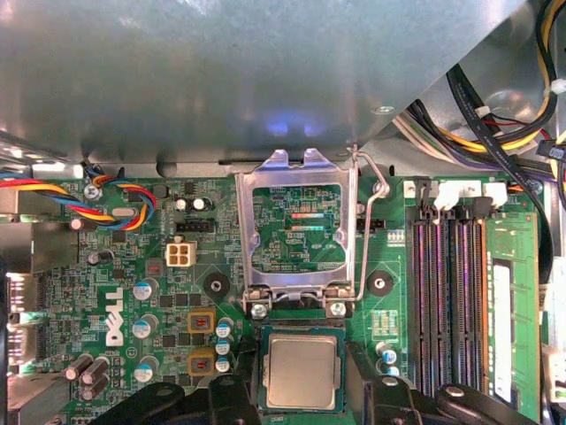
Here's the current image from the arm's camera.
Input: Not the pixel distance, the real one: how far is the socket near column 301, row 333 from the cpu near column 302, row 370?
Output: 0.016 metres.
Input: Not the pixel distance, the real one: how far is the spot at column 520, row 312 from the motherboard near column 114, row 266?
a: 0.493 metres
b: 0.837 metres
c: 0.291 metres
d: 0.171 metres
Output: d: 0.171 metres
Input: Not the pixel distance, the real one: how far is the spot at column 541, row 182 from the spot at column 124, row 237?
a: 0.199 metres
b: 0.403 metres
Output: a: 0.199 metres
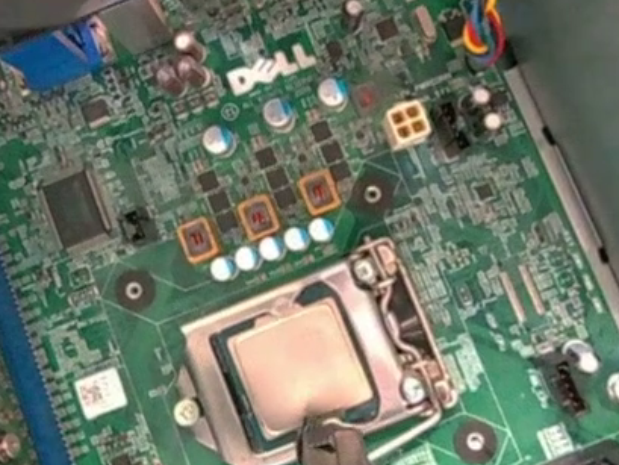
Input: Not the pixel distance, the real one: how far is the green motherboard near column 80, row 335 from the open socket near column 400, row 315?
a: 0.094 metres
b: 0.138 metres
Output: a: 0.094 metres
Input: Not the pixel distance, the real one: how far is the spot at column 171, row 117 from the cpu near column 298, row 364?
a: 0.025 metres
b: 0.046 metres
c: 0.014 metres
d: 0.082 metres
Output: d: 0.082 metres
Input: Not the pixel distance, the real one: how far is the spot at column 282, row 294 from the spot at column 569, row 267?
a: 0.084 metres
b: 0.182 metres
c: 0.393 metres
Output: a: 0.084 metres
